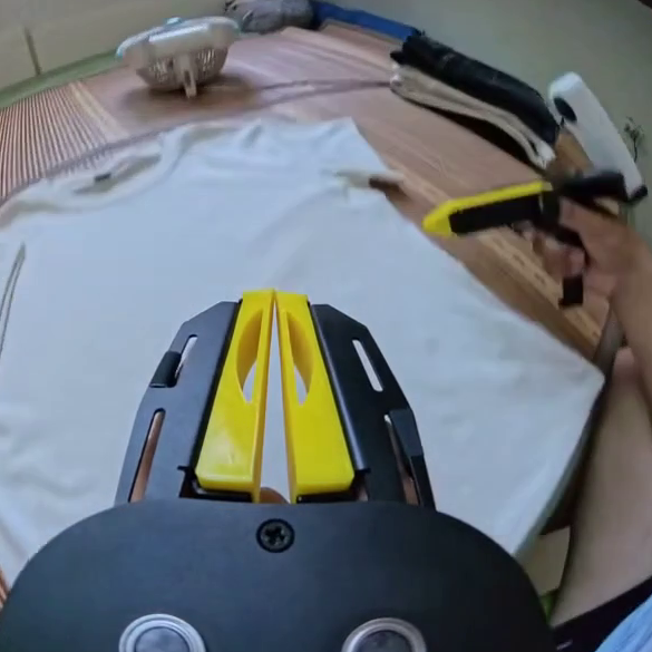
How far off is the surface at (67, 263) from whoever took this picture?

~35.1 centimeters

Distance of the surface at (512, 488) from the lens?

~35.1 centimeters

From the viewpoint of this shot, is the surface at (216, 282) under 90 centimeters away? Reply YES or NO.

YES

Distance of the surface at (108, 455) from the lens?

~26.3 centimeters

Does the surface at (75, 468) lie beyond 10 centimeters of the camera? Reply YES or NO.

YES

